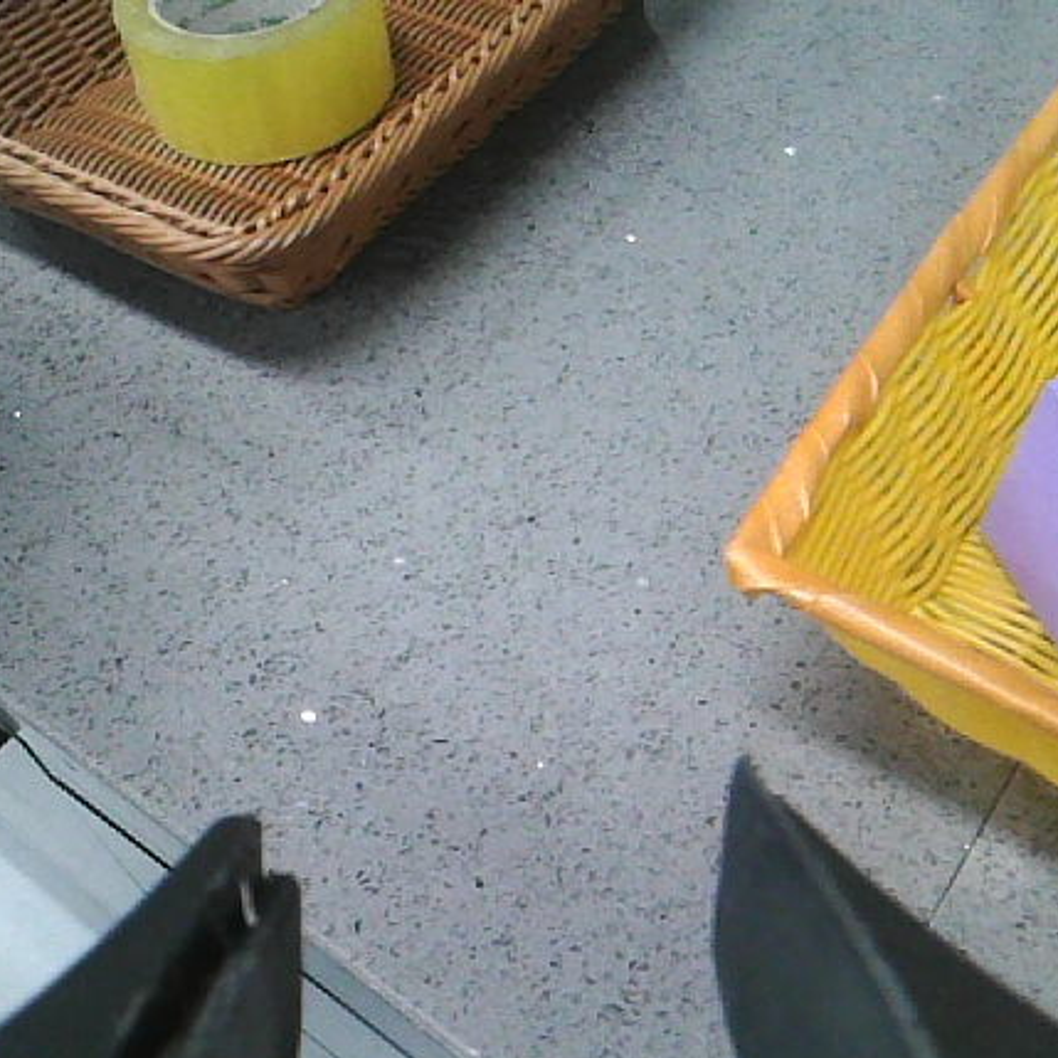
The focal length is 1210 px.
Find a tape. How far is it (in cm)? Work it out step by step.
Location: (255, 70)
Endpoints: (134, 82), (395, 82)
Span in pixels = 395 - 134 = 261 px
True span ≈ 10.9 cm
Depth = focal length × true span / span in pixels = 1210 × 10.9 / 261 = 50.5 cm
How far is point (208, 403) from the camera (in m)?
0.455
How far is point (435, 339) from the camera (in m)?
0.464
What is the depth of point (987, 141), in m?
0.507
